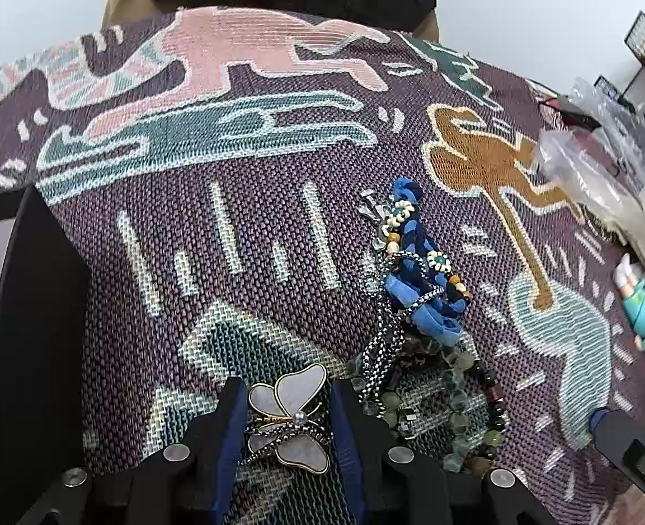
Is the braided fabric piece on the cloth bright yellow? No, it's blue.
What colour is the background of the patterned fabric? Dark purple.
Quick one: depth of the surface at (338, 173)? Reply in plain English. I'd estimate 19.3cm.
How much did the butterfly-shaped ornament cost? Can't tell from the photo.
